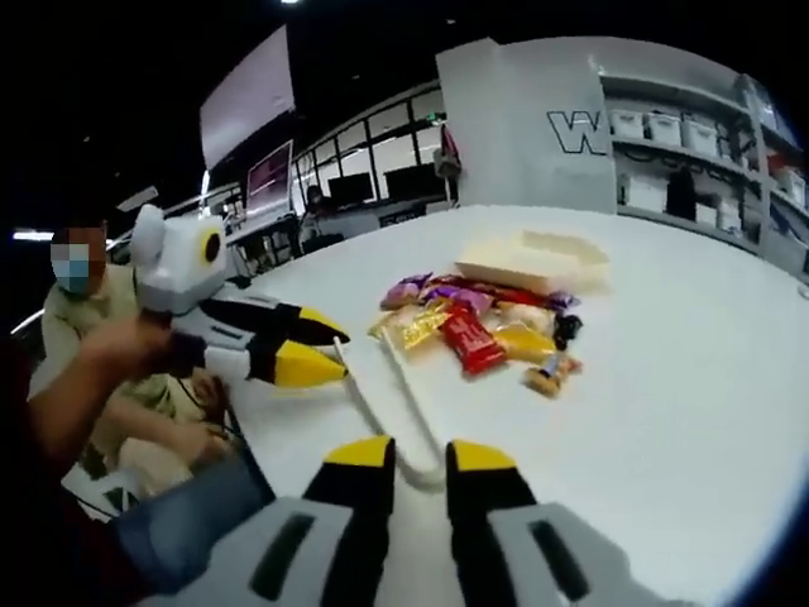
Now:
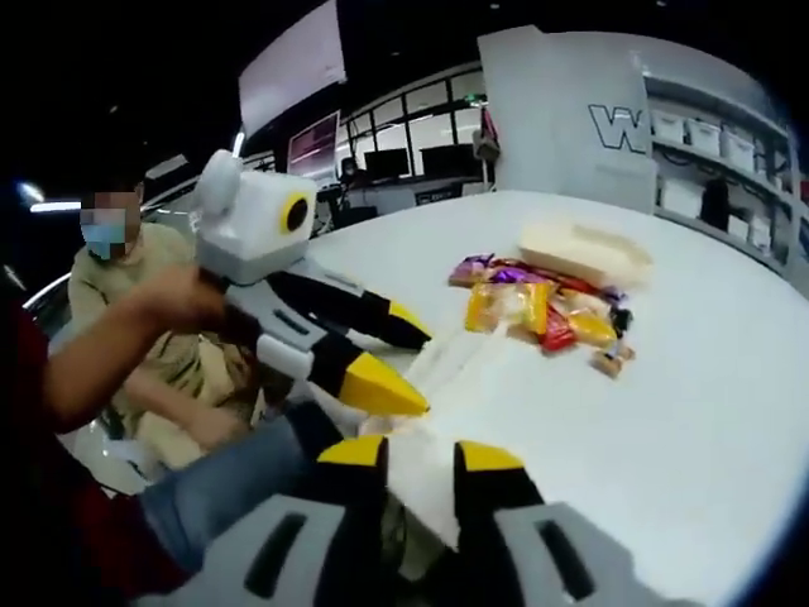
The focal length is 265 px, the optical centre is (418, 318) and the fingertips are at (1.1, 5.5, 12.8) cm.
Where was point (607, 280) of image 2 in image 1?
[551, 285]
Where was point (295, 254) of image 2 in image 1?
[216, 283]
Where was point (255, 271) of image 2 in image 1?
[188, 301]
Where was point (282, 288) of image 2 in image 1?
[213, 311]
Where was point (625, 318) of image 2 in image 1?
[570, 325]
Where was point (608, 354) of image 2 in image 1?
[545, 371]
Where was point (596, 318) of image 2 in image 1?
[531, 331]
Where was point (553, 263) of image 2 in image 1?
[490, 275]
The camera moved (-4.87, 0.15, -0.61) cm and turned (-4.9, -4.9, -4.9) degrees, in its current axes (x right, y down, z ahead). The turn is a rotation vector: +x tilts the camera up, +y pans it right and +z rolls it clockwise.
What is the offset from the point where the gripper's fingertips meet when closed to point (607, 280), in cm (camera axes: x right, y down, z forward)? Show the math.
Same point in image 1: (551, 285)
Lens distortion: too large to triangulate
Estimated depth ≈ 23.1 cm
Right of the camera ≈ 20.3 cm
Down from the camera ≈ -4.2 cm
From the fingertips = (right, down, depth) - fingertips = (20.3, -4.2, 23.1) - (1.1, 5.5, 12.8) = (19.2, -9.7, 10.3) cm
Between the fingers? no
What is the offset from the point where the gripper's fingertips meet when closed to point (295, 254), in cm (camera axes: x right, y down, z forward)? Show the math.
Same point in image 1: (216, 283)
Lens distortion: too large to triangulate
Estimated depth ≈ 16.9 cm
Right of the camera ≈ -8.7 cm
Down from the camera ≈ -4.5 cm
From the fingertips = (right, down, depth) - fingertips = (-8.7, -4.5, 16.9) - (1.1, 5.5, 12.8) = (-9.8, -10.0, 4.1) cm
Between the fingers? no
